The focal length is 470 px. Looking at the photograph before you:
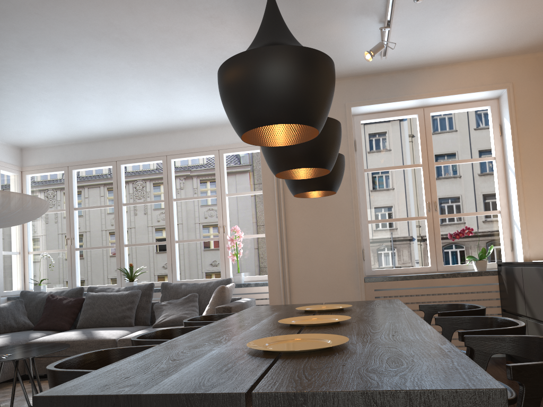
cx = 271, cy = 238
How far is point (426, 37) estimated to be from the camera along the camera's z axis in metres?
3.89

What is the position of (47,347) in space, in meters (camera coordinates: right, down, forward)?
(-1.67, 0.81, 3.49)

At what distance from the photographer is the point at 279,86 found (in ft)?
4.77

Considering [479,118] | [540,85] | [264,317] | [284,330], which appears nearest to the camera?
[284,330]

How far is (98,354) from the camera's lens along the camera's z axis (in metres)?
1.87

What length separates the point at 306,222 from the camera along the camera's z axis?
4636mm

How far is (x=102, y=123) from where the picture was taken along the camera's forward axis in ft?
18.2

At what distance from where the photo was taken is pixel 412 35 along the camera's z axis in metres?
3.85

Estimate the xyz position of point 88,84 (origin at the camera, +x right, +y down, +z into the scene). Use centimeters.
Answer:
(-172, -145, 440)

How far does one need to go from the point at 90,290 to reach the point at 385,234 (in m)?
50.8

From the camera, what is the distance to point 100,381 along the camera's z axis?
1.26 meters

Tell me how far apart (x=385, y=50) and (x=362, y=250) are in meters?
1.89

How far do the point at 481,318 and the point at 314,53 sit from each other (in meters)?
1.47

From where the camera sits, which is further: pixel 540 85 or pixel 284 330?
pixel 540 85

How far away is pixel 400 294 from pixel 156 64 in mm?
3033

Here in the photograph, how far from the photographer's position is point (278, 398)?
104 centimetres

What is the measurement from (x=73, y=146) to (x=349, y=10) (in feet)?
14.0

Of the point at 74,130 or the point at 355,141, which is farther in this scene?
the point at 74,130

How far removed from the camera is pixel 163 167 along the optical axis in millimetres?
5950

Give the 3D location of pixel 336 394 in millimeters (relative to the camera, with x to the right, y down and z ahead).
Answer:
(141, 338, 1017)

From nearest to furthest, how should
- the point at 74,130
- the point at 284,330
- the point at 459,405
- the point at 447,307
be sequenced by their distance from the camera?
the point at 459,405 → the point at 284,330 → the point at 447,307 → the point at 74,130

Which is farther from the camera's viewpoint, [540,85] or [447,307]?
[540,85]

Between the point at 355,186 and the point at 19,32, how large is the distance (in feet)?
10.0
